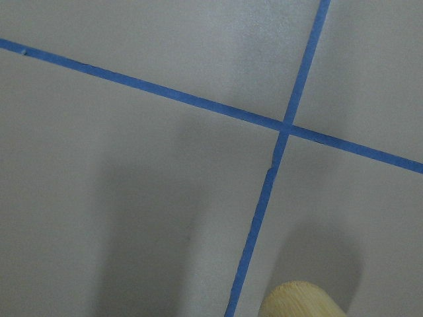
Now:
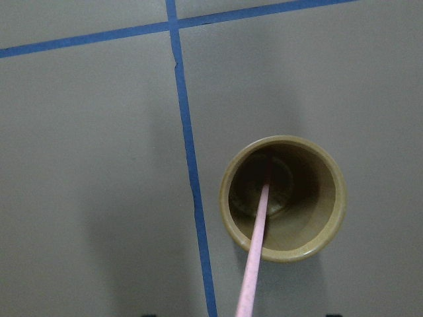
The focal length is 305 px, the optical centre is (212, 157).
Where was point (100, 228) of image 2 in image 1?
[124, 290]
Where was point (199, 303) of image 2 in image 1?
out of view
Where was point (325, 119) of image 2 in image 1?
[389, 288]
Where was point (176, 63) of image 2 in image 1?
[271, 166]
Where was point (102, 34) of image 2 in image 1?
[213, 103]
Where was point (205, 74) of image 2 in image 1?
[294, 190]
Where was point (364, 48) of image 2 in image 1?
out of view
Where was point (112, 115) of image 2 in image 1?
[186, 186]
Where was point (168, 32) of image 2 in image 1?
[277, 132]
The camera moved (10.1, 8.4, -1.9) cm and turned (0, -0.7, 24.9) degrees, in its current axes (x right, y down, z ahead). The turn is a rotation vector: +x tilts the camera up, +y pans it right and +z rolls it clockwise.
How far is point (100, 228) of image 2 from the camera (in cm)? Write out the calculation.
In image 1: (124, 290)
Lens distortion: small
With the camera's turn undone = (124, 290) rotated by (0, 0.7, -24.9) degrees = (192, 314)
Disparity in x = 192 - 100 = 92 px
Pixels from centre = 192 - 212 = -20 px
Depth = (focal length × move right - pixels from centre × move ahead) / disparity = (305 × 10.1 - (-20) × (-1.9)) / 92 = (3080.5 - 38) / 92 = 3042.5 / 92 = 33.1 cm
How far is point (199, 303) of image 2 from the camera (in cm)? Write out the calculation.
In image 1: out of view, so can't triangulate
Estimated depth ≈ 32.5 cm
